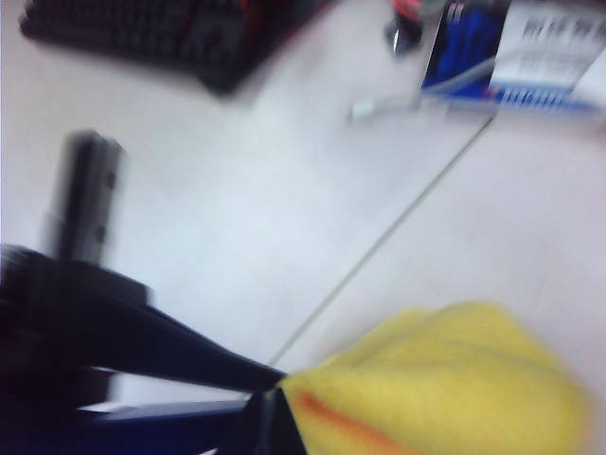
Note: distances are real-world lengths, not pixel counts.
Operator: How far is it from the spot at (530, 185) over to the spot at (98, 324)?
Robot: 0.327 m
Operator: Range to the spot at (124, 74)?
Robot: 0.530 m
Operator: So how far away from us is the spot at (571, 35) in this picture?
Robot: 0.342 m
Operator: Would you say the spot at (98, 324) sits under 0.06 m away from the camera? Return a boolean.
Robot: false
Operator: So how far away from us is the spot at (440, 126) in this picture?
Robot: 0.382 m
